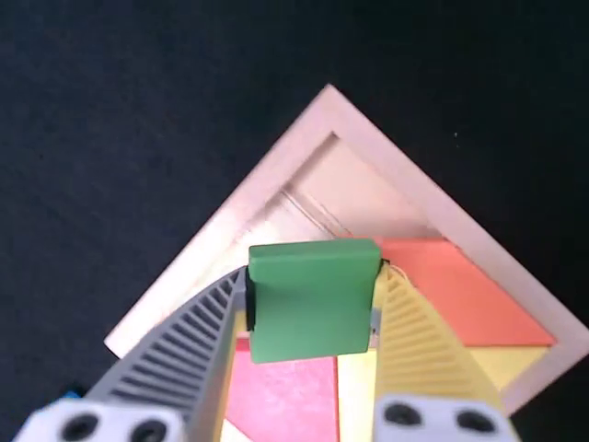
**Now find how far the green square near (312,305) is from the square wooden tray near (277,168). Use a full sentence.**
Going straight from the square wooden tray near (277,168) to the green square near (312,305) covers 45 millimetres.

**Now find how far the spot at (75,78) is from the spot at (291,63). Use a full sentence.**
Going straight from the spot at (291,63) to the spot at (75,78) covers 69 millimetres.

**Now find how far the spot at (361,363) is from the spot at (165,422). Use a full sentence.**
Going straight from the spot at (165,422) to the spot at (361,363) covers 87 millimetres.

**Now find how far the spot at (163,329) is from the spot at (471,301). Use a full sentence.**
Going straight from the spot at (471,301) to the spot at (163,329) covers 97 millimetres.

**Estimate depth: the square wooden tray near (277,168). Use a full sentence.**
The depth of the square wooden tray near (277,168) is 135 millimetres.

**how far away is the green square near (312,305) from the camera in this shot
Use a full sentence.**
From where the picture was taken, the green square near (312,305) is about 124 millimetres away.

